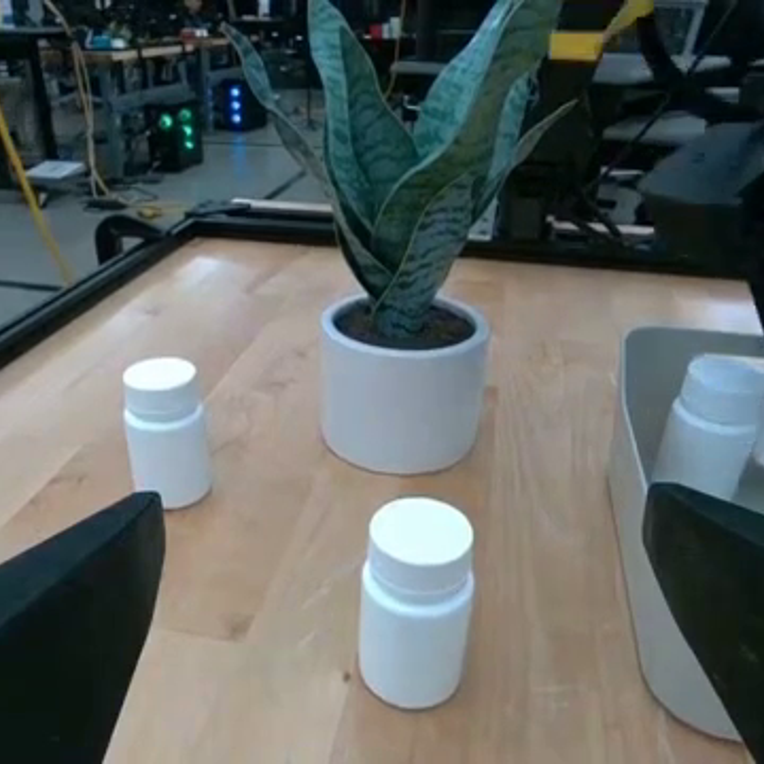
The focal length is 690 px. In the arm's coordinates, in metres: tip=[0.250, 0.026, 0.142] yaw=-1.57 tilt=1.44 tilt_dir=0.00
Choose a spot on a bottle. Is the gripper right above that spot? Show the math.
Bottle: at (419, 565)
Going straight down, the gripper lands: below the picture
Error right in the picture ≈ 0.018 m
Error up in the picture ≈ 0.086 m
Picture right, in the arm's axes = (cos(yaw), sin(yaw)) = (cos(-1.57), sin(-1.57)) = (0.001, -1.000)
Picture up, in the arm's axes = (-sin(yaw), cos(yaw)) = (1.000, 0.001)
Move = error right × picture right + error up × picture up = 0.018 × (0.001, -1.000) + 0.086 × (1.000, 0.001) = (0.086, -0.018) m
New position = tip + move = (0.250, 0.026) + (0.086, -0.018) = (0.336, 0.008) m
Distance to move = √(0.086² + (-0.018)²) = 0.088 m
Lined up (within 0.02 m)? 0.088 ≥ 0.02, so no
